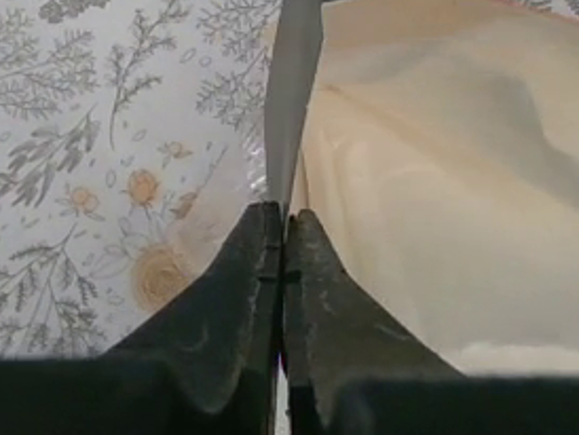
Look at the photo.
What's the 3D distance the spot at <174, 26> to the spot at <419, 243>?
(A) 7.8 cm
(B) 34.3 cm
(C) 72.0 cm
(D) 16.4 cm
B

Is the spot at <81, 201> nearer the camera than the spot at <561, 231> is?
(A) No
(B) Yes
A

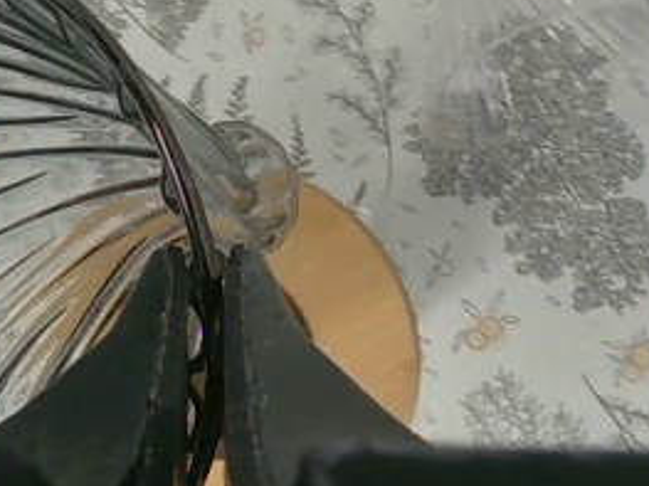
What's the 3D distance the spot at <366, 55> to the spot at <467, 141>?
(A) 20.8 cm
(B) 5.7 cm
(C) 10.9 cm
B

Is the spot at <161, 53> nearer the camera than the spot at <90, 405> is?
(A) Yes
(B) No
B

